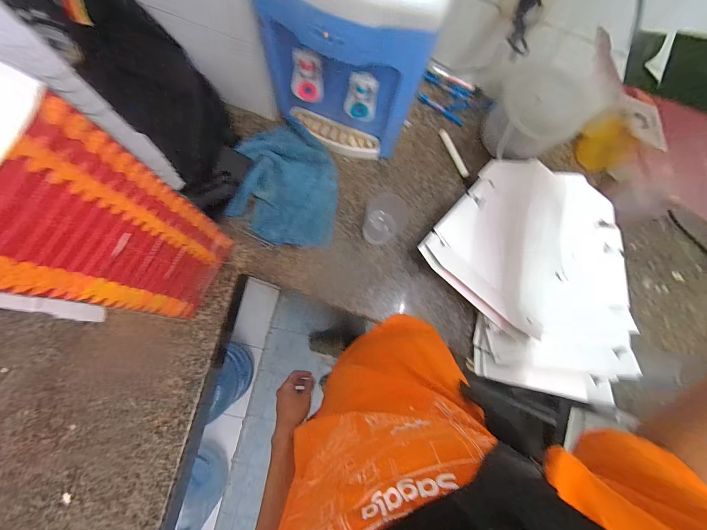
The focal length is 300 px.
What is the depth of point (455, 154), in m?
0.711
